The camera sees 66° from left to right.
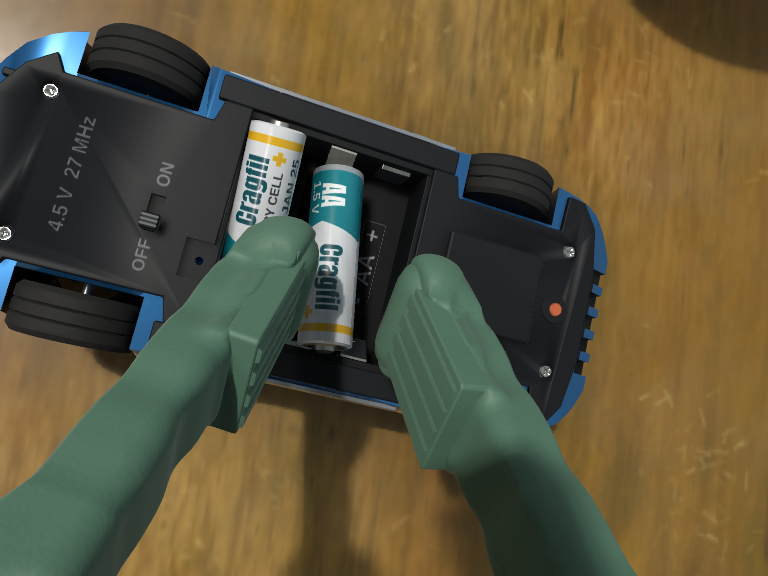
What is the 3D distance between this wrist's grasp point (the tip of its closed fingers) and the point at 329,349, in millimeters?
23

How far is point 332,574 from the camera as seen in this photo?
0.197 metres

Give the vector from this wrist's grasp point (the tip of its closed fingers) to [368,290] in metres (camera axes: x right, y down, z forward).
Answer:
(0.003, 0.000, 0.042)

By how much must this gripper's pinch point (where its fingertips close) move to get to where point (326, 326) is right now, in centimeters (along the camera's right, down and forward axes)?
(-0.6, 0.9, 1.3)

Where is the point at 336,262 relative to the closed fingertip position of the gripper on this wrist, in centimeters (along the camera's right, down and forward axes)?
(-0.4, -0.8, 1.7)

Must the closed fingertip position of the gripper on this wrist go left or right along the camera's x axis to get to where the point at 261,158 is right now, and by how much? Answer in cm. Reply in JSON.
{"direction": "left", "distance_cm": 2.2}

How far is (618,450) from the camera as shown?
0.750 ft

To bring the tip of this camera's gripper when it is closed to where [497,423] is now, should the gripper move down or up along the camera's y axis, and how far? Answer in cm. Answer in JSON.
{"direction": "down", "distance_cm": 2.2}

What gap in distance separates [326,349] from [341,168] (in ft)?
0.159

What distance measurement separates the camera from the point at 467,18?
0.224 meters

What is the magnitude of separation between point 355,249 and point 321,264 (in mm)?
11

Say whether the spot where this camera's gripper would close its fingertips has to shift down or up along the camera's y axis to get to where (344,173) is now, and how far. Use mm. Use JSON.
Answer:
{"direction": "up", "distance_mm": 32}

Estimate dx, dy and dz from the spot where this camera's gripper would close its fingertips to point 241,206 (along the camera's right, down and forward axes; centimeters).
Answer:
(-2.8, -2.2, 1.4)

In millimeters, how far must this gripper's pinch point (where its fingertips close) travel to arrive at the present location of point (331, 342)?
19

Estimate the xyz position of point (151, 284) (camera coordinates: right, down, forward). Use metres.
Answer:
(-0.057, -0.001, 0.145)

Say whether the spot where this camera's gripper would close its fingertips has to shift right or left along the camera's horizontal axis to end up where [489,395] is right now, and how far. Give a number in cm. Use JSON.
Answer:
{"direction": "right", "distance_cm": 2.6}

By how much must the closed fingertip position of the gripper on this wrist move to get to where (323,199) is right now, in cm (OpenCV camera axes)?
(-0.8, -2.5, 2.2)

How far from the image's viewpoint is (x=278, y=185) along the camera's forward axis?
0.149m

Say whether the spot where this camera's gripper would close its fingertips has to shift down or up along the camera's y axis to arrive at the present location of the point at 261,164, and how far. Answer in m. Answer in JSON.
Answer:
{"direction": "up", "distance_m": 0.032}
